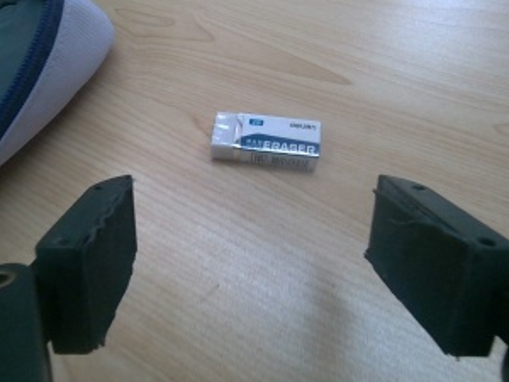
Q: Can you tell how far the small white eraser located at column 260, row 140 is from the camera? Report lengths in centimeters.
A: That's 14.6 centimeters.
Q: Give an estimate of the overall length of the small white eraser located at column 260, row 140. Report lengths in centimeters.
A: It comes to about 4.2 centimeters.
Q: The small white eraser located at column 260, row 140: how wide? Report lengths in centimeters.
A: I'd say 1.9 centimeters.
